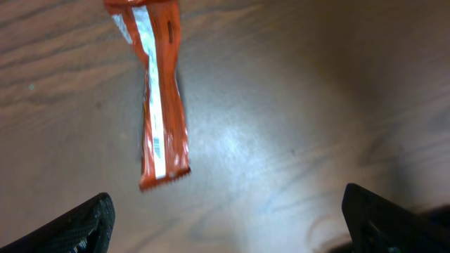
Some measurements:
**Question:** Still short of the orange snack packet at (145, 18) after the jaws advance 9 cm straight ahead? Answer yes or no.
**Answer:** yes

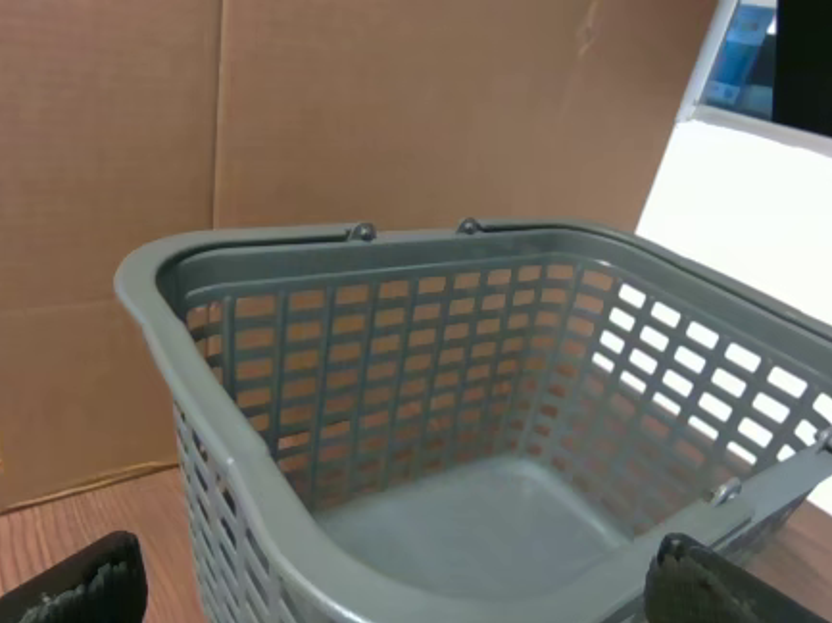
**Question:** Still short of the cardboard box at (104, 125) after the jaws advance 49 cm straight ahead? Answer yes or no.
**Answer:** no

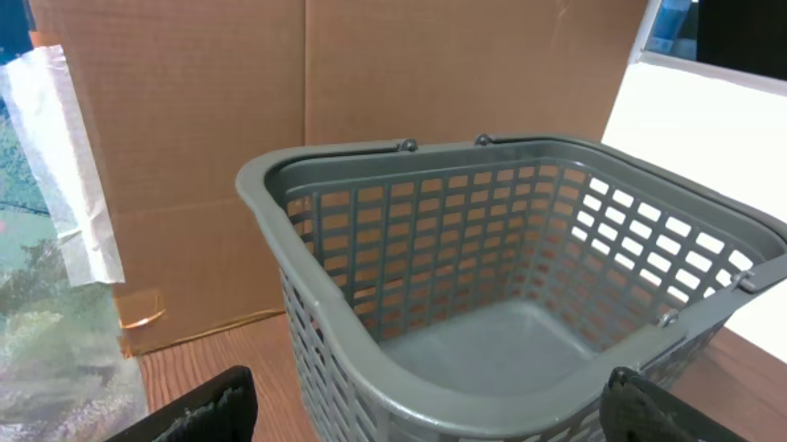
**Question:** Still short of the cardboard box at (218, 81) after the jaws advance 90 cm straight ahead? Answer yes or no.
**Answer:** no

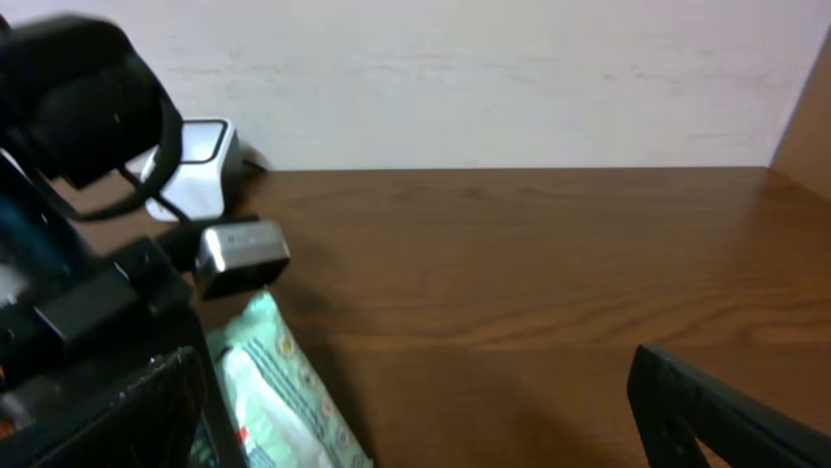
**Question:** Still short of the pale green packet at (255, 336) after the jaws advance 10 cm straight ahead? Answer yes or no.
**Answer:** no

